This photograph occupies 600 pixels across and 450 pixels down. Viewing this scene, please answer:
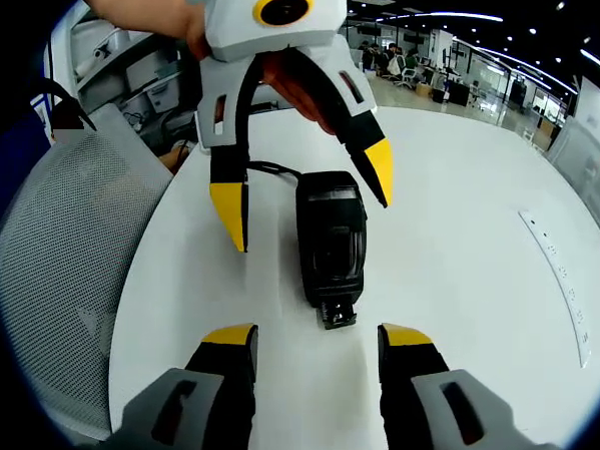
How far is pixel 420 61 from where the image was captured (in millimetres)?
3121

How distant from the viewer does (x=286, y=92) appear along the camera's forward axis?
0.14 meters

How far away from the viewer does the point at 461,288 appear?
0.15 meters

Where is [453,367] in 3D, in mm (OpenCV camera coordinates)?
(119, 113, 106)

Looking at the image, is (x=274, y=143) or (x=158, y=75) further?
(x=158, y=75)

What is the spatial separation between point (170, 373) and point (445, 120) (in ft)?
2.23

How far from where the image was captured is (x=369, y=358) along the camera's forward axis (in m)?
0.13

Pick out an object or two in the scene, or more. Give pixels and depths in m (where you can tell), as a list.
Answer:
- mesh chair [63,283]
- tape measure [332,242]: 0.128 m

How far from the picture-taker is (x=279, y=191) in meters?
0.26

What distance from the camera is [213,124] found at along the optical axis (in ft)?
0.37

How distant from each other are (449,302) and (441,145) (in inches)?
12.81

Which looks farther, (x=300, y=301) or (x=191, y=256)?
(x=191, y=256)

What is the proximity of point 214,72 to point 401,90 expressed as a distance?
185.26 inches

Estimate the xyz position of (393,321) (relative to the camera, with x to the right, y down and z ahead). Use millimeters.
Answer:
(73, 77, 145)

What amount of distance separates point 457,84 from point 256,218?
16.601 feet

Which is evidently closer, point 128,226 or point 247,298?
point 247,298

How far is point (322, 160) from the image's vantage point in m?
0.30

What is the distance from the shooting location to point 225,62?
0.10 metres
